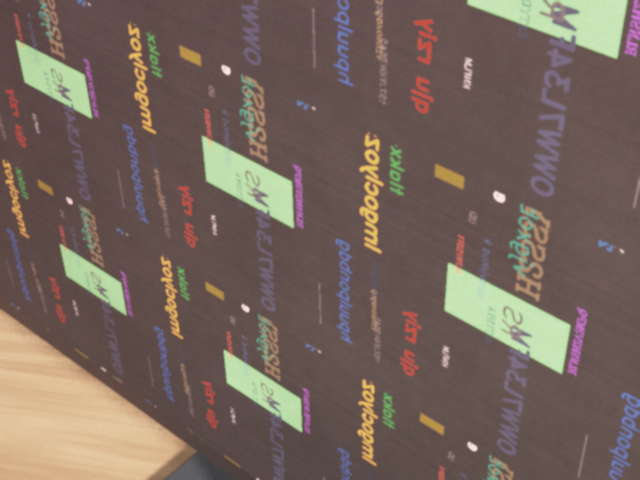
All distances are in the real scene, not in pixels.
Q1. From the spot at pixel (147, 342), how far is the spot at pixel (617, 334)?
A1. around 221 mm

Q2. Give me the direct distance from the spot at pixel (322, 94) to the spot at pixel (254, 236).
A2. around 70 mm

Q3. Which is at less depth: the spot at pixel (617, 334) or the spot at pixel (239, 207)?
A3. the spot at pixel (617, 334)

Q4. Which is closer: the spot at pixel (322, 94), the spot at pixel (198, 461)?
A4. the spot at pixel (322, 94)

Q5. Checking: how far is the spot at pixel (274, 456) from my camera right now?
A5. around 413 mm

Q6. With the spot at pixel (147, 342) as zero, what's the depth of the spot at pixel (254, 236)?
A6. around -89 mm

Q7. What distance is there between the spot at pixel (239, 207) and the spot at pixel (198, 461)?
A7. around 244 mm

